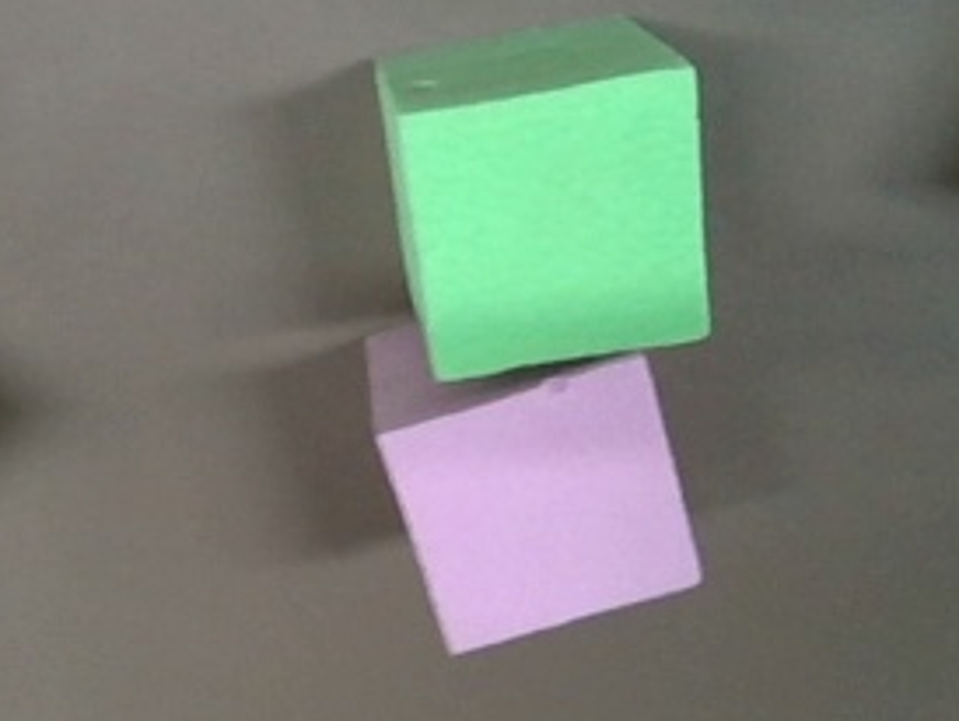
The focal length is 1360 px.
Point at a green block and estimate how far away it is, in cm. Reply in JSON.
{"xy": [547, 141], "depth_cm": 27.7}
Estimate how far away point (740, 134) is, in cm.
33.7
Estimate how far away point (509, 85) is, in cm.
28.4
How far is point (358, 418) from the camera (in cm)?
36.2
